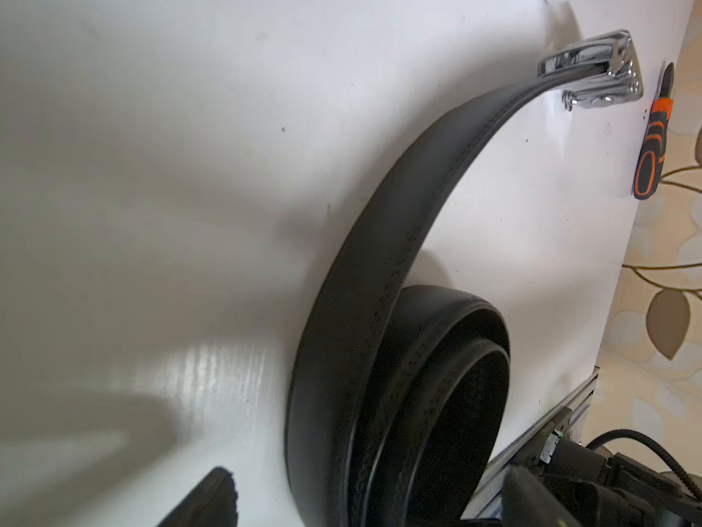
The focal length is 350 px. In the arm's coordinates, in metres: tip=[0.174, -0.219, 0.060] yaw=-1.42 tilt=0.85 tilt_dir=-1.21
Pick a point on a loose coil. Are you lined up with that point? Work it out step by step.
Loose coil: at (391, 389)
Going straight down, the gripper lands at: (272, 408)
Error right in the image ~ 0.025 m
Error up in the image ~ 0.010 m
Image right, in the arm's axes = (cos(yaw), sin(yaw)) = (cos(-1.42), sin(-1.42)) = (0.150, -0.989)
Image up, in the arm's axes = (-sin(yaw), cos(yaw)) = (0.989, 0.150)
Move = error right * image right + error up * image up = 0.025 * (0.150, -0.989) + 0.010 * (0.989, 0.150) = (0.014, -0.023) m
Goal = tip + move = (0.174, -0.219) + (0.014, -0.023) = (0.188, -0.242) m
Length of the move = sqrt(0.014**2 + (-0.023)**2) = 0.027 m
Lined up (within 0.02 m)? 0.027 >= 0.02, so no
